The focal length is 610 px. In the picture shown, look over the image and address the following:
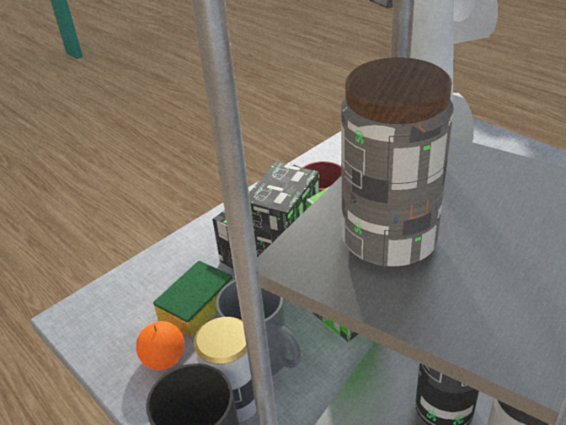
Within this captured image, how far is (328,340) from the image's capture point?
32.21 inches

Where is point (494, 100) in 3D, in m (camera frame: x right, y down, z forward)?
(0.945, -0.498, 2.741)

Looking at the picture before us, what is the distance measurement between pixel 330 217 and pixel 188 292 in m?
0.403

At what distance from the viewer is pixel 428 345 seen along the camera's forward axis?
39.6 centimetres

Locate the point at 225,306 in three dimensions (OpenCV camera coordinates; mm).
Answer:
(-73, 119, 774)

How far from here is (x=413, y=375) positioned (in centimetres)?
74.9

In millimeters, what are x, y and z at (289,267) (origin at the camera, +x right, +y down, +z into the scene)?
(5, 42, 461)

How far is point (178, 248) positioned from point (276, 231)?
236 mm

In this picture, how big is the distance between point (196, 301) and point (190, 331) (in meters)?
0.042

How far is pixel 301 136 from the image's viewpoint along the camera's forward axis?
2.615m

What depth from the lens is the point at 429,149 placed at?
1.277 ft

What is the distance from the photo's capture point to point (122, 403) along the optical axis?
76.0cm

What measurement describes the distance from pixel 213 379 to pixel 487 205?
13.70 inches

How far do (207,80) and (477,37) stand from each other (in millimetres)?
796

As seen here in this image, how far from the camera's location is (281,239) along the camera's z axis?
0.487 meters

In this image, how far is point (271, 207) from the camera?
2.613ft

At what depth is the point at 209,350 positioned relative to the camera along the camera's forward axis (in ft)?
2.174

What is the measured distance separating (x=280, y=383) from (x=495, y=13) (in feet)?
2.237
